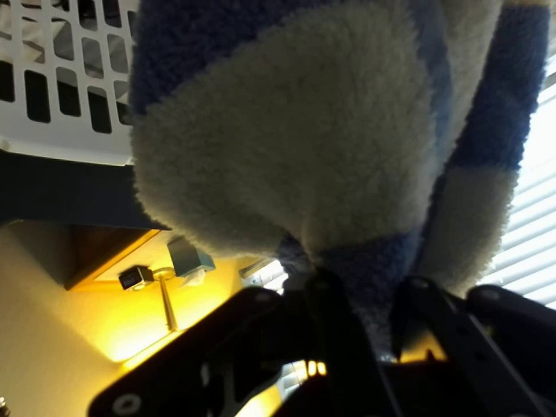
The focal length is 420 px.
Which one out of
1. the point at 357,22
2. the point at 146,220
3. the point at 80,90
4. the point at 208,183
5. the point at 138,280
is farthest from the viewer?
the point at 138,280

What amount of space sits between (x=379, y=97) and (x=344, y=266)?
0.05m

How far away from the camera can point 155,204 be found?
0.411 feet

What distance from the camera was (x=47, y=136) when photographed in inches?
16.98

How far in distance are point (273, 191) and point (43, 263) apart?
1.75 meters

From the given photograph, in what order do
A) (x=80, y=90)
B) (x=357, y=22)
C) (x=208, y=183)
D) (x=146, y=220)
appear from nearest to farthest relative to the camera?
(x=357, y=22)
(x=208, y=183)
(x=80, y=90)
(x=146, y=220)

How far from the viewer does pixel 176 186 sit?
122 millimetres

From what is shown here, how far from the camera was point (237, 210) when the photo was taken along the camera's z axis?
12.8 cm

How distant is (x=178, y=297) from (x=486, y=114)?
65.59 inches

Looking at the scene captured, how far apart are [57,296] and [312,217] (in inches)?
67.77

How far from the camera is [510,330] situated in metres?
0.11

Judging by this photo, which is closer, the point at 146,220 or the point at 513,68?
the point at 513,68

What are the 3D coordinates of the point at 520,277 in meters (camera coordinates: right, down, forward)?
(0.723, 0.207, 1.277)

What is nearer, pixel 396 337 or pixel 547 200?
pixel 396 337

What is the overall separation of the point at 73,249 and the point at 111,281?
0.705 feet

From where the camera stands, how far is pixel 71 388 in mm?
1466

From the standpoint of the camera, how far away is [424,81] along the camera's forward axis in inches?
4.01

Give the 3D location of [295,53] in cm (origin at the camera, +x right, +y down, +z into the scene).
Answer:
(0.4, -3.6, 10.0)

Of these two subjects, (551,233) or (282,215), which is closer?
(282,215)

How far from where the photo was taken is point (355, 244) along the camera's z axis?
0.387 feet

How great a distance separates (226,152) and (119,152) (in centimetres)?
40.6

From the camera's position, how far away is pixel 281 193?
12.2 centimetres

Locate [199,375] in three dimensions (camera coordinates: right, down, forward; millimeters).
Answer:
(-17, 35, 90)
